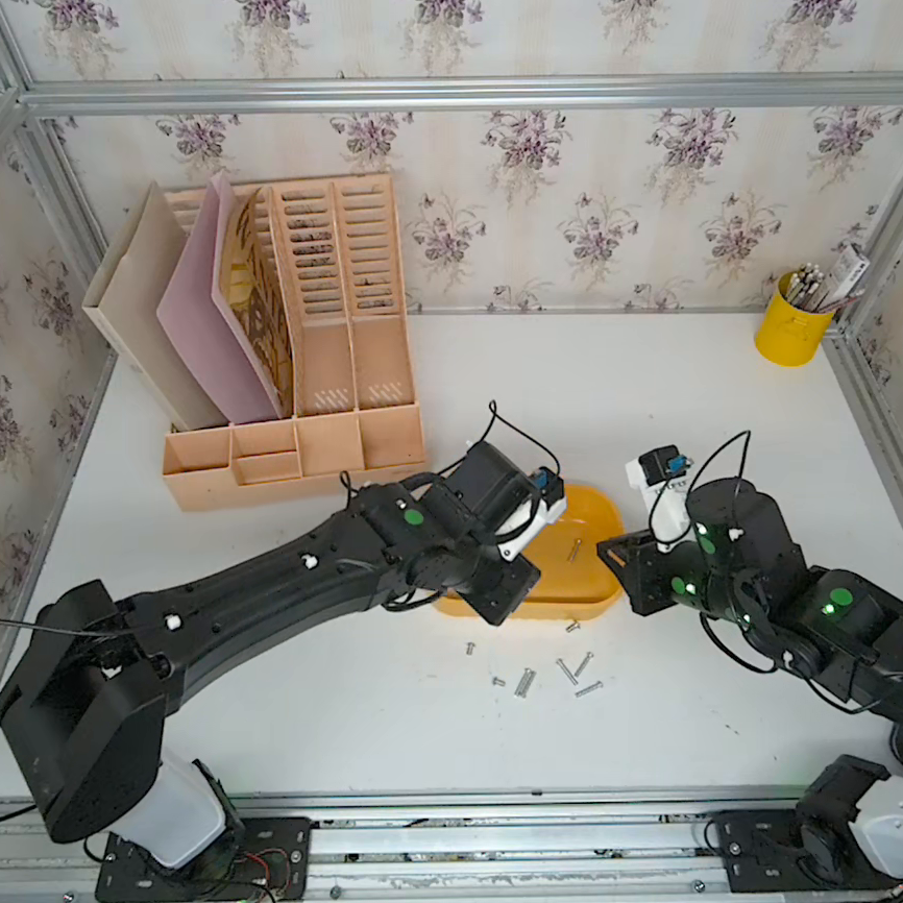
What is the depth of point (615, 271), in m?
1.220
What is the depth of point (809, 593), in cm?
58.0
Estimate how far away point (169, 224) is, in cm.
100.2
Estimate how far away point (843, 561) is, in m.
0.960
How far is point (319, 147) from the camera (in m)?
1.063
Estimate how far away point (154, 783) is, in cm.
46.3
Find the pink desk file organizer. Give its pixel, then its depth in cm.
(312, 294), 116.4 cm
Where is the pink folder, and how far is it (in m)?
(238, 391), 0.974 m
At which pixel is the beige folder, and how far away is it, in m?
(128, 294), 0.848 m
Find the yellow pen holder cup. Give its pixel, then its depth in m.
(789, 333), 1.115 m
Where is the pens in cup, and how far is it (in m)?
(828, 292), 1.095 m
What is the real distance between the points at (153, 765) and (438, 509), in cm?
27.2
